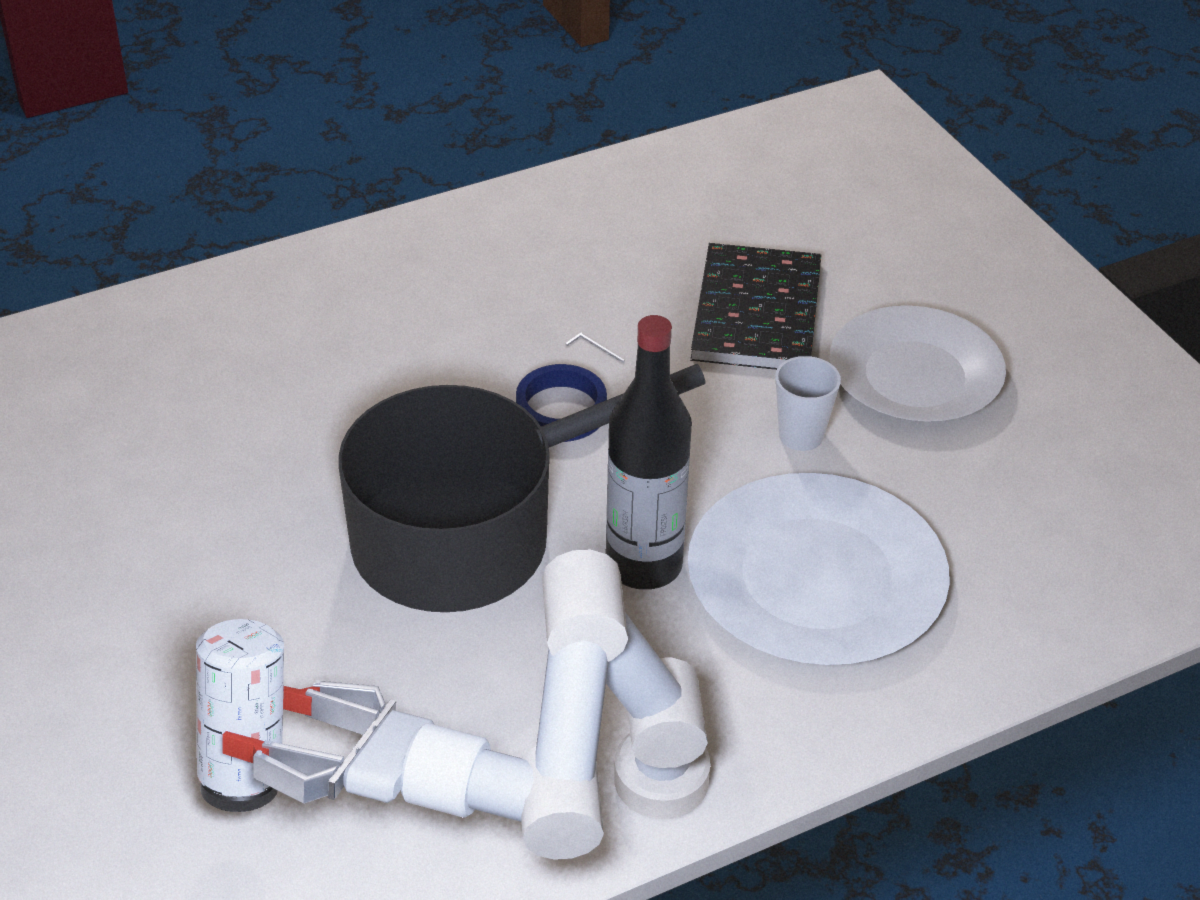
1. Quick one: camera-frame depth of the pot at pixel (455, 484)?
201 centimeters
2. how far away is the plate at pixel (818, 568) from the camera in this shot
193 centimeters
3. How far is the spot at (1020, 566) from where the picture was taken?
194 centimeters
